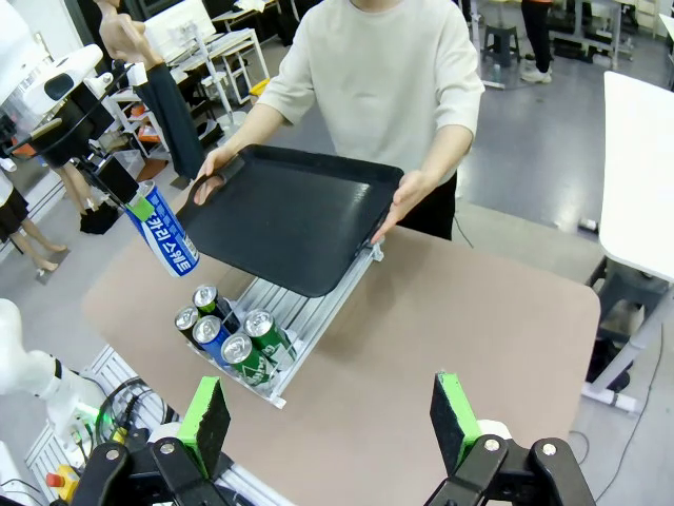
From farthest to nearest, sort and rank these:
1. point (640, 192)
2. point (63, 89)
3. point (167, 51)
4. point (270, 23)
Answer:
point (270, 23) → point (167, 51) → point (640, 192) → point (63, 89)

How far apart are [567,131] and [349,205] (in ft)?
8.48

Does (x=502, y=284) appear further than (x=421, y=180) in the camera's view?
Yes

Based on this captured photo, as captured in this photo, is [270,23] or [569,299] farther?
[270,23]

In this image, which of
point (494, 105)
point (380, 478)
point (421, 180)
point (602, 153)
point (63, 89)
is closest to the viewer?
point (63, 89)

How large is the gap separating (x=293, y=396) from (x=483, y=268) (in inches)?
17.43

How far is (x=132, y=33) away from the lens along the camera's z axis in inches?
69.52

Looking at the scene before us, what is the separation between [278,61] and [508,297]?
437.4cm

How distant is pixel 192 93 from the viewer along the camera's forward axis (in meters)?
3.01

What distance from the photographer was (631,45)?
9.803 ft

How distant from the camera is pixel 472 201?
6.914 ft

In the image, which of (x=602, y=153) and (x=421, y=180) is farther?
(x=602, y=153)

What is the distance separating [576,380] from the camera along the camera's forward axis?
0.54 metres

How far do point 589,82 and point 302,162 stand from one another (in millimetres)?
3565

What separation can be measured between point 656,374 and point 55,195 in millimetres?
5287

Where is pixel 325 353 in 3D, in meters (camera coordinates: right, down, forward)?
(-0.021, 0.171, 0.686)

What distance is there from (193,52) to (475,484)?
3.56 meters

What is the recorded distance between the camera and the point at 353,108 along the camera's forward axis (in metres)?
0.82

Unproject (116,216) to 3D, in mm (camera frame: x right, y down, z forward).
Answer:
(-1871, -369, 2845)

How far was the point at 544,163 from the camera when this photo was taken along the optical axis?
7.229 feet

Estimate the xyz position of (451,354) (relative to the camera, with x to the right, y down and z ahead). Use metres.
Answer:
(0.197, 0.164, 0.630)

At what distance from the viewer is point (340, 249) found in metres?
0.58

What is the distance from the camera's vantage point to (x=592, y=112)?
249.9cm
